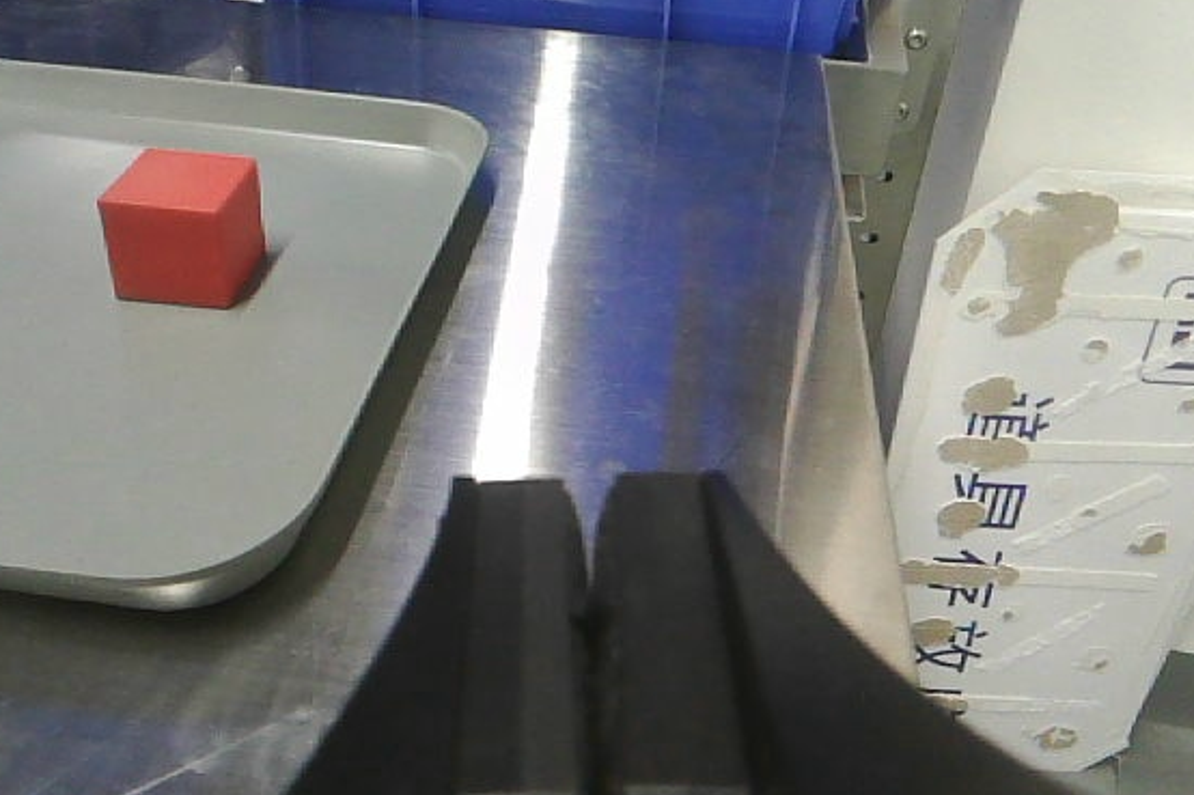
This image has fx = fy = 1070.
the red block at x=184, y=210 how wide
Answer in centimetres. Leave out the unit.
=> 4.7
